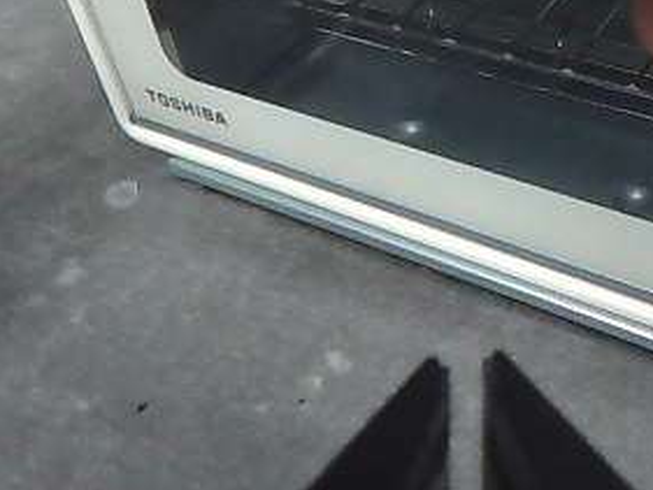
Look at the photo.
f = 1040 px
Prompt: I want to know how far the spot at (238, 486) is from the camera.
A) 176 millimeters B) 351 millimeters
Response: B

Prompt: I want to know how far the spot at (484, 87) is from the camera.
A) 432 millimeters B) 250 millimeters
Response: A

Prompt: I want to know how far the spot at (521, 409) is from the camera.
A) 105 millimeters B) 23 millimeters C) 49 millimeters
Response: A

Prompt: I want to know how far the spot at (119, 247) is from the camera.
A) 43 millimeters B) 203 millimeters C) 93 millimeters D) 442 millimeters
Response: D

